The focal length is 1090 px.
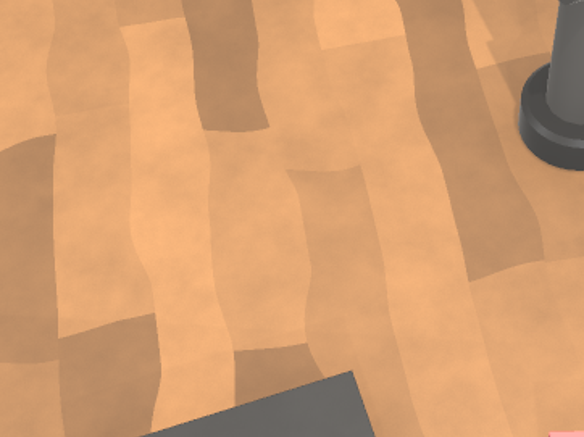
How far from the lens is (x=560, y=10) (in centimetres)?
69.1

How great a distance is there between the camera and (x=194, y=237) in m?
0.779

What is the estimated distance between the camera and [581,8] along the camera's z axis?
2.189 ft

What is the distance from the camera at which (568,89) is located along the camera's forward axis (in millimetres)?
731

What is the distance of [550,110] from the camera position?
76.5 centimetres

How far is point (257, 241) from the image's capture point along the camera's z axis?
0.772m

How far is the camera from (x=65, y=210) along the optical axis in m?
0.804

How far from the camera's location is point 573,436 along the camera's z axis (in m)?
0.642
